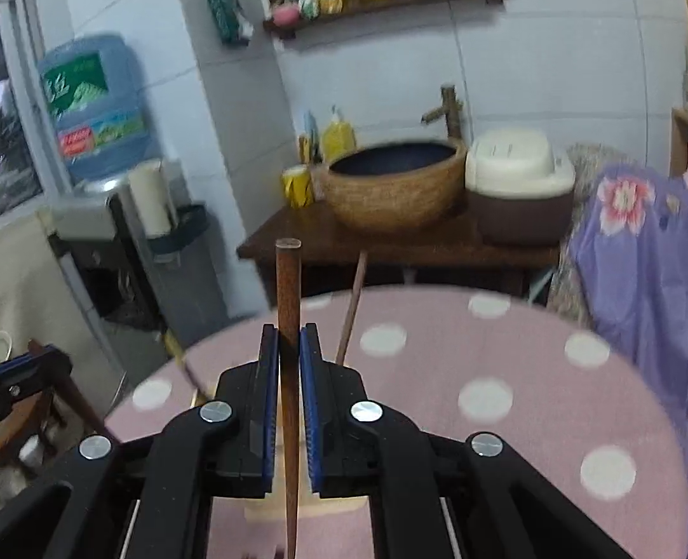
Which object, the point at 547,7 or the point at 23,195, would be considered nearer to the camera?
the point at 547,7

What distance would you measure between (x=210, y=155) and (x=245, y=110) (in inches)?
7.23

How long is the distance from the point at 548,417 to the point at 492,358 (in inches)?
5.08

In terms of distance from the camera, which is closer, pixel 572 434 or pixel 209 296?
pixel 572 434

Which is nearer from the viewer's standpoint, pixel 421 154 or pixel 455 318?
pixel 455 318

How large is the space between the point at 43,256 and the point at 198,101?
2.153 feet

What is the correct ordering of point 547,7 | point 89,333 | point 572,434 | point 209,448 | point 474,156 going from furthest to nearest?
1. point 89,333
2. point 547,7
3. point 474,156
4. point 572,434
5. point 209,448

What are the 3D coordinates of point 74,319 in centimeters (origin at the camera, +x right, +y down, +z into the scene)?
(-83.7, 15.1, 101.3)

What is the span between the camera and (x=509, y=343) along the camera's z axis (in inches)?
20.94

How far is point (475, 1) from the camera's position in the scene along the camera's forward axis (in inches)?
33.50

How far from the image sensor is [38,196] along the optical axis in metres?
0.90

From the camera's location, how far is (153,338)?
1.00 metres

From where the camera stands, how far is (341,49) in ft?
3.46

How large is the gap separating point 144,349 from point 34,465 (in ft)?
1.86

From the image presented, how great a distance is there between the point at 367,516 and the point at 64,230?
1050 millimetres

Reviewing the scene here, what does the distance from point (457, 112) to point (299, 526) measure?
3.365 feet

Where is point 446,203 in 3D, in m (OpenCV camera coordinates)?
(0.239, -0.169, 0.870)

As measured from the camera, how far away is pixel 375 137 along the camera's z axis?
3.894ft

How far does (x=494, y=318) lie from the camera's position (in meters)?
0.59

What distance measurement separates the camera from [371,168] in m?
1.08

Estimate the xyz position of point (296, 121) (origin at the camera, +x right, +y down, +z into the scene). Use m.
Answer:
(-0.151, -0.535, 1.240)

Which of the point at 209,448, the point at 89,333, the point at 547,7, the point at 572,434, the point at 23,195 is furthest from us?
the point at 89,333

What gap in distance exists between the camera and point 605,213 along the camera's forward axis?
65.4 centimetres
